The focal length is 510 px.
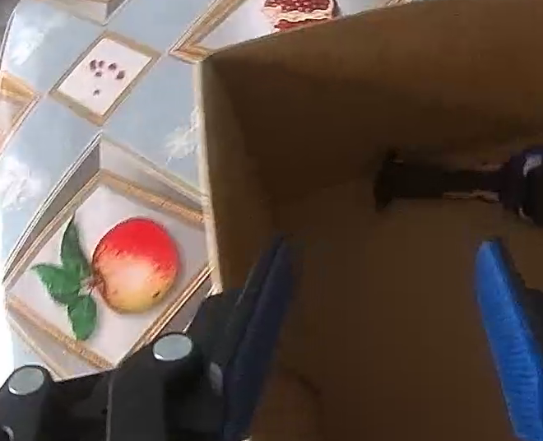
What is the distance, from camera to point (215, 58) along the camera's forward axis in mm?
178

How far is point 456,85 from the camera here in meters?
0.21

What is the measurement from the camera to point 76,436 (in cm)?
7.9

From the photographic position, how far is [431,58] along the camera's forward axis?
19.0 centimetres

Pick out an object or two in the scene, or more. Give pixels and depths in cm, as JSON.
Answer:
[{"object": "table", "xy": [113, 87], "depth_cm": 33.4}, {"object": "box", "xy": [459, 39], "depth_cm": 18.2}]

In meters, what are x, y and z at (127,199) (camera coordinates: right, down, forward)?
(-0.086, -0.010, 0.296)

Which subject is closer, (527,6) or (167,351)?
(167,351)

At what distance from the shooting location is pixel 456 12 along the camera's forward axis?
0.556 feet

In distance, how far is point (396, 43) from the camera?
18.2 cm

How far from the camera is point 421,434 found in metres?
0.21

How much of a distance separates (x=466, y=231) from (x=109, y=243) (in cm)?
19.8

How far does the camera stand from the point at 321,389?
22.7 cm

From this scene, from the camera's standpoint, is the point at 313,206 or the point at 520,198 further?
the point at 313,206

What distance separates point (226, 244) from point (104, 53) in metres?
0.26

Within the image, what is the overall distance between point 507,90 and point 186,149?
0.607ft

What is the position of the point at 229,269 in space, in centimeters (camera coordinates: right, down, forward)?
(-1.3, 1.5, 15.3)

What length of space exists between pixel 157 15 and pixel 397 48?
0.24 metres

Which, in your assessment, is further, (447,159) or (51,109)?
(51,109)
